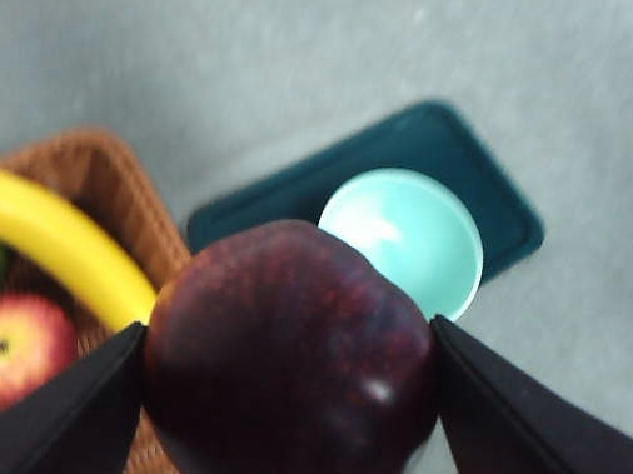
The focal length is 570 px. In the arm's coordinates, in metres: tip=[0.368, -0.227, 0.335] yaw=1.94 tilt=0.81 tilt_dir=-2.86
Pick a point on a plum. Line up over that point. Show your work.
Plum: pixel (292, 360)
Going straight down, the gripper lands at: (295, 334)
Error right in the picture ≈ -0.003 m
Error up in the picture ≈ -0.011 m
Picture right, in the arm's axes = (cos(yaw), sin(yaw)) = (cos(1.94), sin(1.94)) = (-0.361, 0.933)
Picture up, in the arm's axes = (-sin(yaw), cos(yaw)) = (-0.933, -0.361)
Move = error right * picture right + error up * picture up = -0.003 * (-0.361, 0.933) + (-0.011) * (-0.933, -0.361) = (0.011, 0.001) m
New position = tip + move = (0.368, -0.227) + (0.011, 0.001) = (0.379, -0.226) m
Distance to move = sqrt(0.011^2 + 0.001^2) = 0.011 m
Lined up before the move (within 0.02 m)? 0.011 < 0.02, so yes
